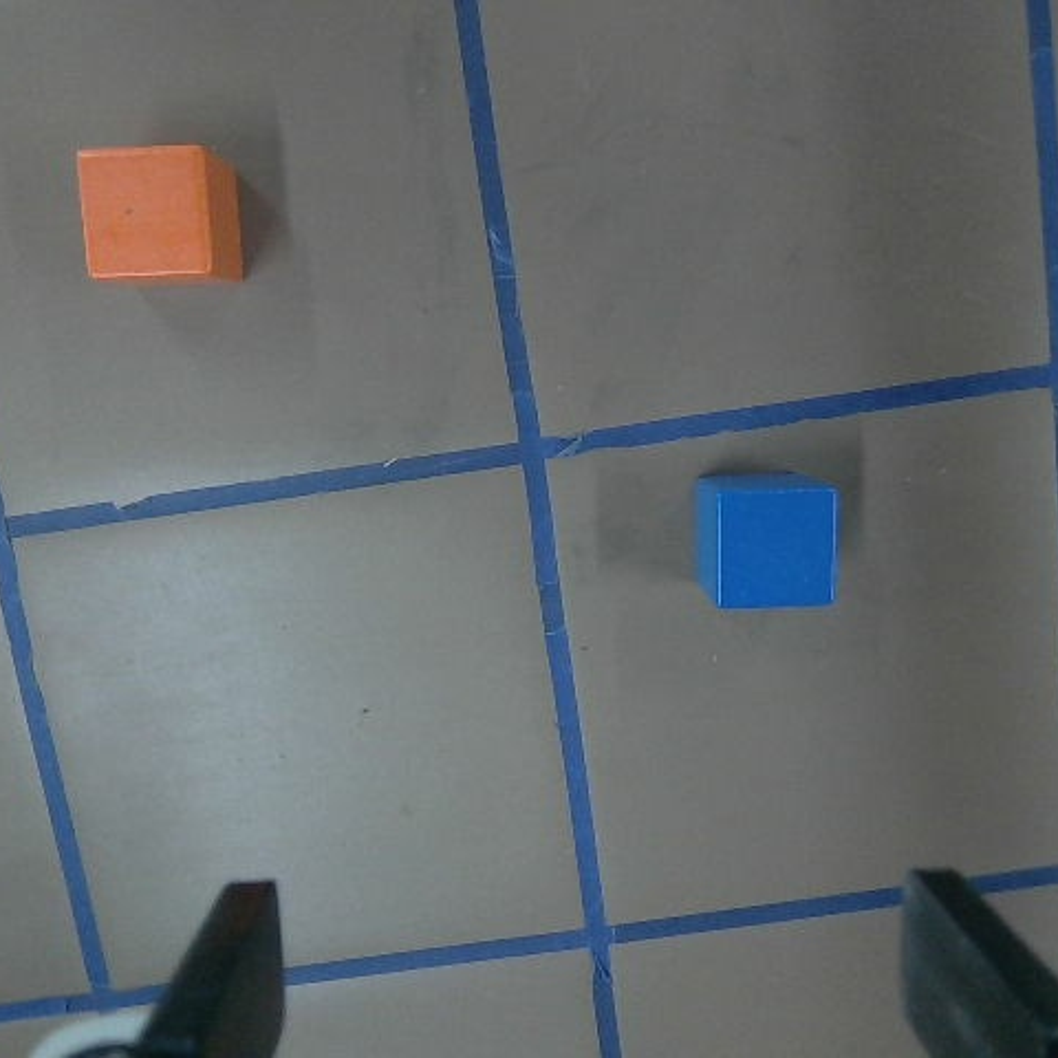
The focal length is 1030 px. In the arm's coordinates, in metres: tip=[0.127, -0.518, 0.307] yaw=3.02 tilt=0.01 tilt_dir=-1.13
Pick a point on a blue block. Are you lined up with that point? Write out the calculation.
Blue block: pixel (765, 527)
Going straight down, the gripper lands at: (541, 586)
Error right in the picture ~ 0.090 m
Error up in the picture ~ 0.030 m
Picture right, in the arm's axes = (cos(yaw), sin(yaw)) = (cos(3.02), sin(3.02)) = (-0.993, 0.121)
Picture up, in the arm's axes = (-sin(yaw), cos(yaw)) = (-0.121, -0.993)
Move = error right * picture right + error up * picture up = 0.090 * (-0.993, 0.121) + 0.030 * (-0.121, -0.993) = (-0.093, -0.019) m
Target = tip + move = (0.127, -0.518) + (-0.093, -0.019) = (0.034, -0.537) m
Length of the move = sqrt((-0.093)**2 + (-0.019)**2) = 0.095 m
Lined up (within 0.02 m)? 0.095 >= 0.02, so no
